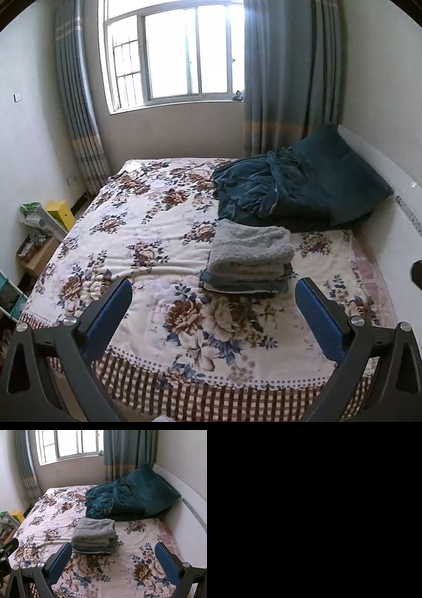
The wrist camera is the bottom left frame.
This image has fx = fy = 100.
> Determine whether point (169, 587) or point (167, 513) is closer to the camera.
I'd say point (169, 587).
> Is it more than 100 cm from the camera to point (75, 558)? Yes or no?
No
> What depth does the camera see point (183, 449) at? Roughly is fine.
The depth is 61 cm.
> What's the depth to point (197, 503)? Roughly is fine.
52 cm or so.
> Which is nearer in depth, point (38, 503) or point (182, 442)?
Point (182, 442) is closest.
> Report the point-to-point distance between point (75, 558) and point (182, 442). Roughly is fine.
They're about 150 cm apart.
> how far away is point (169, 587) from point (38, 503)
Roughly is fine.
Looks like 185 cm.
